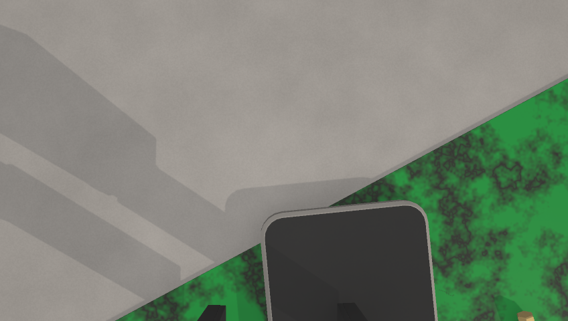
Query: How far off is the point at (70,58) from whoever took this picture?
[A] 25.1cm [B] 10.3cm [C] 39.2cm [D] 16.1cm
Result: [D] 16.1cm
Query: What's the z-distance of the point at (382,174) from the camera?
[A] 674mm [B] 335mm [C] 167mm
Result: [C] 167mm
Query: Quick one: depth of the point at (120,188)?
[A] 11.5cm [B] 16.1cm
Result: [B] 16.1cm
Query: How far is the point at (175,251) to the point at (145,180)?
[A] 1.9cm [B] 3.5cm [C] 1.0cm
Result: [B] 3.5cm
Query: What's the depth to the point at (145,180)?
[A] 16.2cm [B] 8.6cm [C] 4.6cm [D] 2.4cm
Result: [A] 16.2cm
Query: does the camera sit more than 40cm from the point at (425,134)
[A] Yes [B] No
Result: [B] No
